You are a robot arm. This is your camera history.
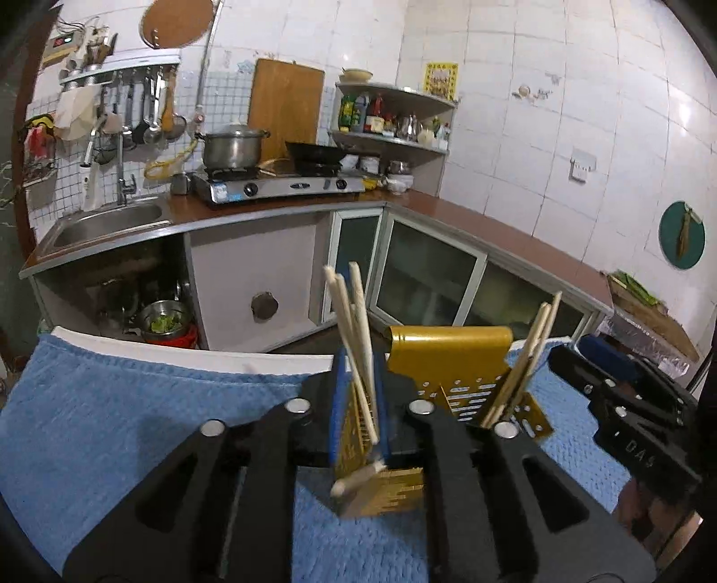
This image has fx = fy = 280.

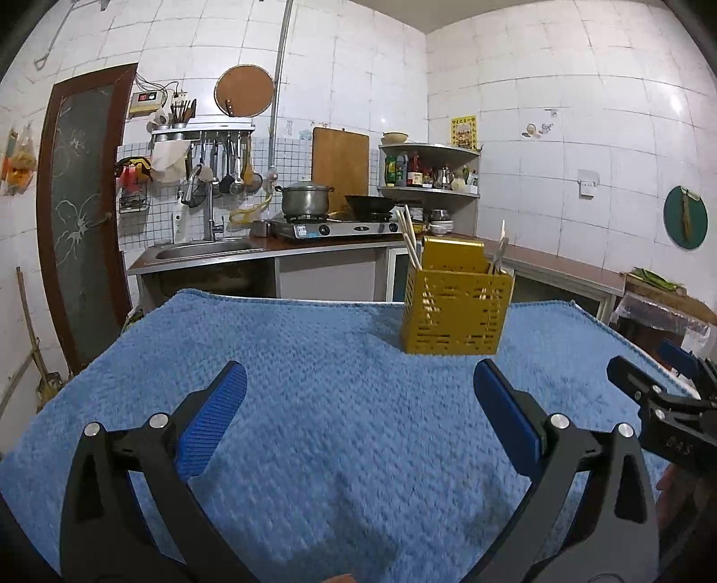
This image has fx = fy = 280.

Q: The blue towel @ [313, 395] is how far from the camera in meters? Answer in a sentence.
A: The estimated depth of the blue towel @ [313, 395] from the camera is 0.303 m.
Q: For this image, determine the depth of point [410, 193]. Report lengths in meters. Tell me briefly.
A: The range from the camera to point [410, 193] is 2.039 m.
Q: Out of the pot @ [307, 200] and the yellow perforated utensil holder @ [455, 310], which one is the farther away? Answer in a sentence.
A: Of the pot @ [307, 200] and the yellow perforated utensil holder @ [455, 310], the one farther from the camera is the pot.
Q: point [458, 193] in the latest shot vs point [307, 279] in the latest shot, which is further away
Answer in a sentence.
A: Checking point [458, 193] in the latest shot against point [307, 279] in the latest shot, the farther from the camera turns out to be point [458, 193] in the latest shot.
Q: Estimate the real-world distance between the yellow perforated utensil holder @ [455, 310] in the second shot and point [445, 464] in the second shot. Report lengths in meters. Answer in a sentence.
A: As the crow flies, the yellow perforated utensil holder @ [455, 310] in the second shot to point [445, 464] in the second shot is 0.222 m.
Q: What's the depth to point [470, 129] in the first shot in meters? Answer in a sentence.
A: Measured from the camera, point [470, 129] in the first shot is 1.395 m away.
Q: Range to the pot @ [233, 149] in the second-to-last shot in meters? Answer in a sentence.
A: Relative to the camera, the pot @ [233, 149] in the second-to-last shot sits at a depth of 0.857 m.
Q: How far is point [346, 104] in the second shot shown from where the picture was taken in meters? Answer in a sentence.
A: The camera is separated from point [346, 104] in the second shot shown by 1.635 m.
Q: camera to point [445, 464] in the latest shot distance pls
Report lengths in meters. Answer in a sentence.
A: The distance between the lens and point [445, 464] in the latest shot is 0.208 m.
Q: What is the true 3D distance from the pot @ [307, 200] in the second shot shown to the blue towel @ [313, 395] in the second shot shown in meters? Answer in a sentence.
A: The distance from the pot @ [307, 200] in the second shot shown to the blue towel @ [313, 395] in the second shot shown is 1.145 m.
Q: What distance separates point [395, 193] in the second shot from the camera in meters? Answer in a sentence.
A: Point [395, 193] in the second shot appears at a camera distance of 2.008 m.
